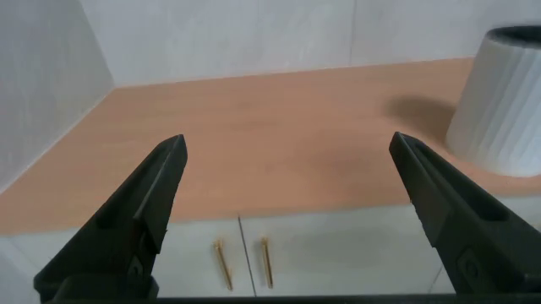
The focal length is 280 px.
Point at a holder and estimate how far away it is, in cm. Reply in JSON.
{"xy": [499, 101], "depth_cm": 39.1}
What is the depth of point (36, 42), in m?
0.611
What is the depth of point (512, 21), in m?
0.835
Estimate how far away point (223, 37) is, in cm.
84.3
